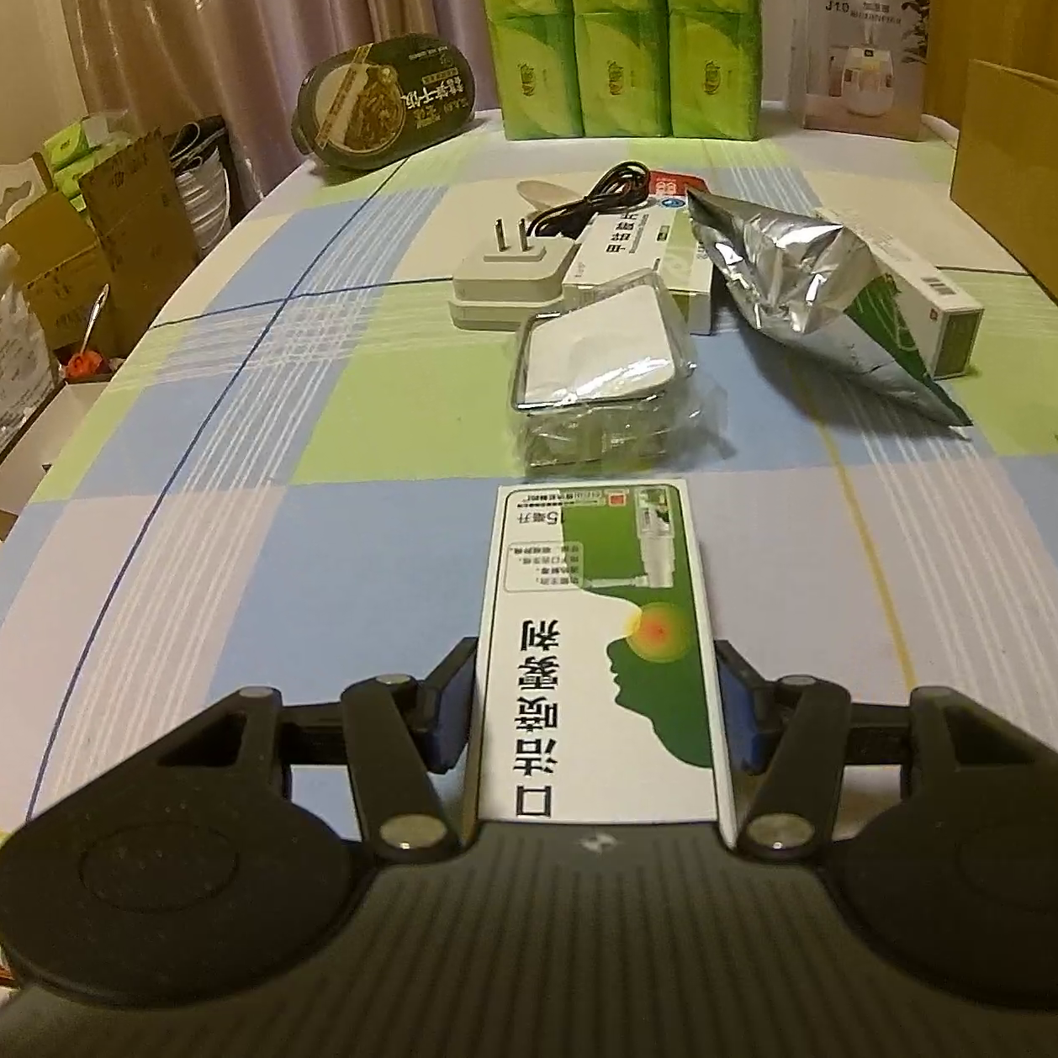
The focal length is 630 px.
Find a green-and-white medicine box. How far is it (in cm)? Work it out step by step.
Pixel: (603, 638)
Edge pixels: (479, 650), (715, 658)
Size in the image = √((715 − 479)² + (658 − 650)²) = 236 px
Physical size ≈ 5.2 cm
Depth = focal length × physical size / size in the image = 630 × 5.2 / 236 = 13.9 cm
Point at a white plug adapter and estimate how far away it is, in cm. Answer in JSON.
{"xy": [510, 285], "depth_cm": 29.2}
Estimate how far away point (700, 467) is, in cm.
22.8
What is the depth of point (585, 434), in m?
0.217
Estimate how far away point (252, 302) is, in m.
0.357
